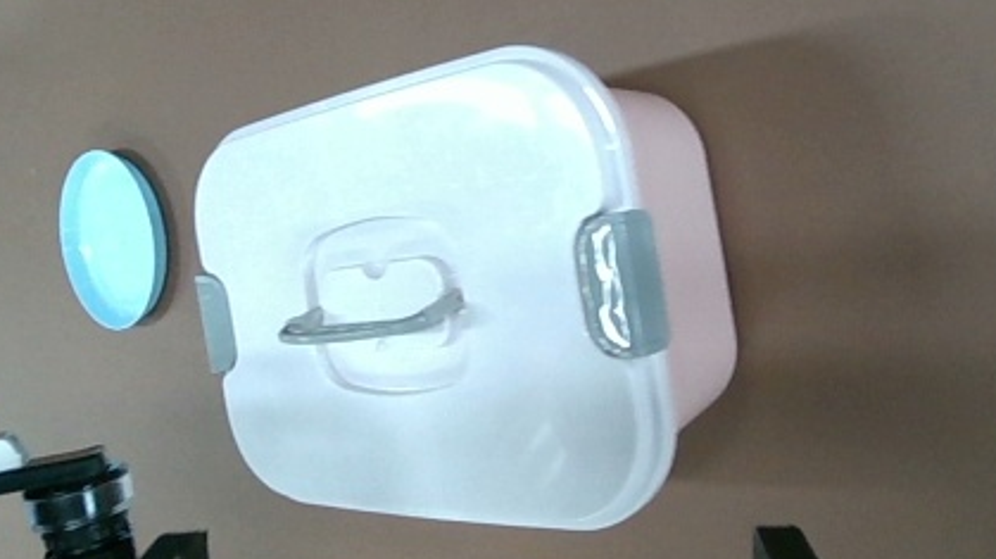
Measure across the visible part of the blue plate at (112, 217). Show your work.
Real size ≈ 18.8 cm
Edges: (112, 153), (112, 329)
Size in the image = 329 − 153 = 176 px
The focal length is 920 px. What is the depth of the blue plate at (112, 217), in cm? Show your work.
Depth = focal length × real size ÷ size in the image = 920 × 18.8 ÷ 176 = 98.3 cm
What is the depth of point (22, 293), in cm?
111.2
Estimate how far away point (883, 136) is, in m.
0.488
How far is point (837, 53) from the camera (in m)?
0.497
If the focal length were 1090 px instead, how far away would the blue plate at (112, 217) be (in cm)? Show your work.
Depth = focal length × real size ÷ size in the image = 1090 × 18.8 ÷ 176 = 116.4 cm
